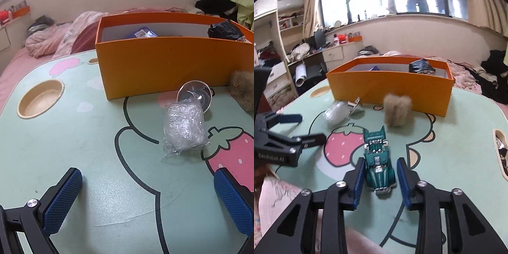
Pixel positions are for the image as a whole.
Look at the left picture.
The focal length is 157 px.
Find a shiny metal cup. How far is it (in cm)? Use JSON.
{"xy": [195, 95], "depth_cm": 14.2}
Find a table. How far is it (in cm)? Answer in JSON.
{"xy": [72, 154], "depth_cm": 12.4}
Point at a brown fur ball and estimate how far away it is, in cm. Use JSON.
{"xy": [249, 90], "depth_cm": 14.2}
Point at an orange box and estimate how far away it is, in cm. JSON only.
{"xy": [183, 66], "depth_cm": 15.0}
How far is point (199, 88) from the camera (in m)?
0.14
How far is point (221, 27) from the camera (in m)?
0.17
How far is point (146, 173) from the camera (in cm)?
11.6
